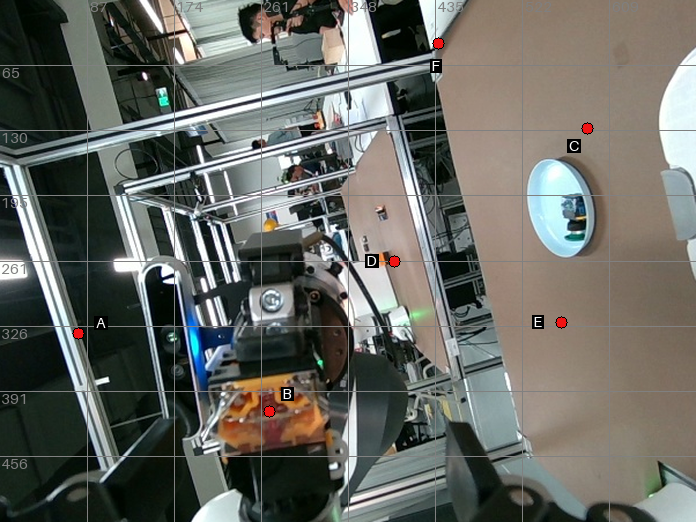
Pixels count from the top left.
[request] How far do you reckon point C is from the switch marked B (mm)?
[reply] 740mm
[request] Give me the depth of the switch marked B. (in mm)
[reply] 150mm
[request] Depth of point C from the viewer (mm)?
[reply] 709mm
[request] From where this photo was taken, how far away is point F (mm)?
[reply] 1191mm
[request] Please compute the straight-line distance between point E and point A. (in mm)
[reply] 1223mm
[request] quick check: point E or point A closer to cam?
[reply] point E
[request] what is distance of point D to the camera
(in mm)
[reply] 2521mm
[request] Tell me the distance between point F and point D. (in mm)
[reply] 1452mm
